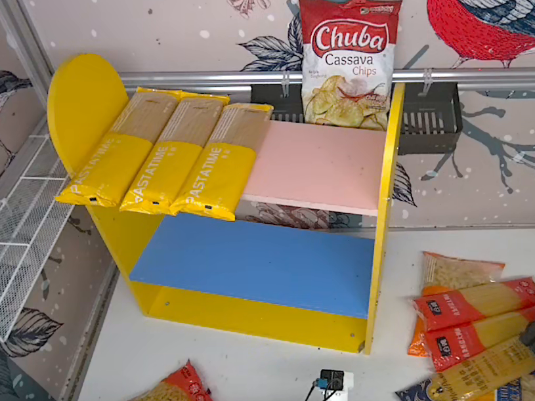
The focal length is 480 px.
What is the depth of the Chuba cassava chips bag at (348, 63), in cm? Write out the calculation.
Physical size ≈ 17.0 cm
Edge pixels: (301, 61), (394, 65)
Size in the image = sqrt((394 - 301)^2 + (65 - 61)^2) = 93 px
Distance = focal length * physical size / size in the image = 480 * 17.0 / 93 = 87.7 cm
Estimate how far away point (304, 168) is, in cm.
75.8
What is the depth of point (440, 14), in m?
0.887
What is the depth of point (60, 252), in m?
1.021
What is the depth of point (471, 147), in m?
1.089
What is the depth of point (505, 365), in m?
0.904
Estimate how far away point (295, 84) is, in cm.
91.7
